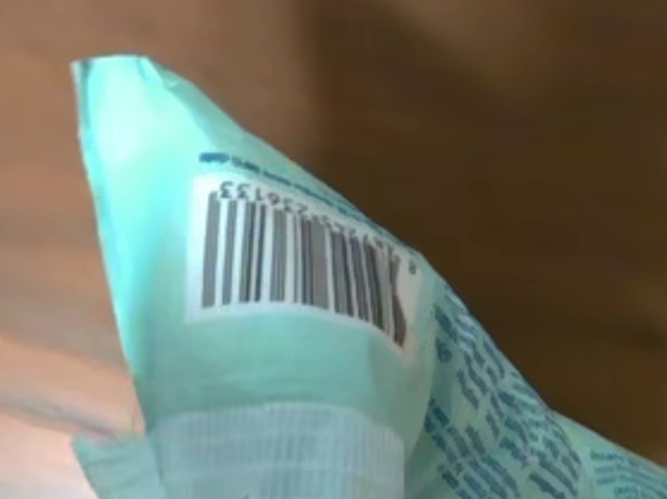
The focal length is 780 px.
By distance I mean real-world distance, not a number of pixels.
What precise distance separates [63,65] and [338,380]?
0.375 ft

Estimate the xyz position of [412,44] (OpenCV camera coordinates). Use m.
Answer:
(0.016, -0.042, 0.162)

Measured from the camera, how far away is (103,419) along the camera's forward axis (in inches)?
6.22

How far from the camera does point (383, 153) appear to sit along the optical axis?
16.1 centimetres

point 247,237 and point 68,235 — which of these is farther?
point 68,235

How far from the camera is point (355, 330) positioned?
3.07 inches

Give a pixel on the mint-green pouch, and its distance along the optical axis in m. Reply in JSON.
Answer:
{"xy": [357, 428], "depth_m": 0.073}

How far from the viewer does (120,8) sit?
160mm

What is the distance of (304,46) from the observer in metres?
0.161

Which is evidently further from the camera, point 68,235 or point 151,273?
point 68,235

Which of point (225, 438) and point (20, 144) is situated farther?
point (20, 144)

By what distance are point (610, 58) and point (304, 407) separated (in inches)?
4.77

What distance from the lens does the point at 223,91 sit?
161 mm

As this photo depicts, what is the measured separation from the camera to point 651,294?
162 mm

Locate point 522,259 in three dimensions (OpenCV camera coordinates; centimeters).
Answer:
(3.9, 0.2, 16.2)

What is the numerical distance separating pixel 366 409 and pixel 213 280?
2.0 cm

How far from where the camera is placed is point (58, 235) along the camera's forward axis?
0.521 ft

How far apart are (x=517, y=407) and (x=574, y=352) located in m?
0.039
